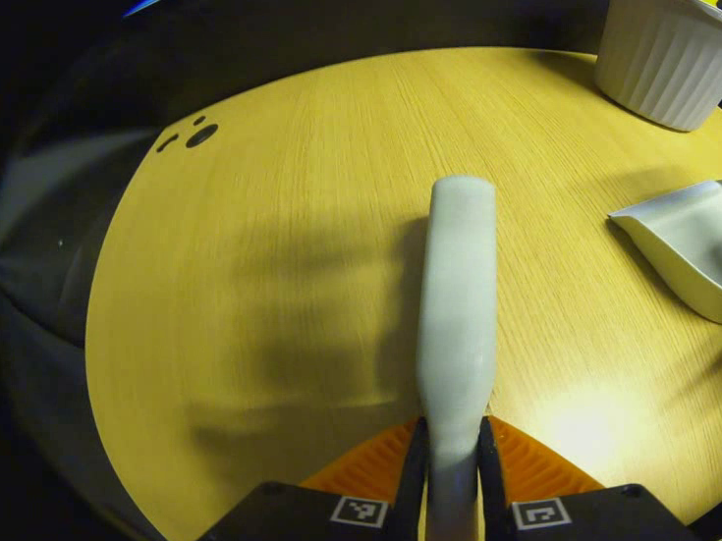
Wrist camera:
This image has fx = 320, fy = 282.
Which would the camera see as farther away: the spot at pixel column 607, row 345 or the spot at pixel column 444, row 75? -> The spot at pixel column 444, row 75
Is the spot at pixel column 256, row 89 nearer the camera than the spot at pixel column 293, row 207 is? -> No
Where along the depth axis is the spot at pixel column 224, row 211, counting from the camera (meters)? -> Around 0.266 m
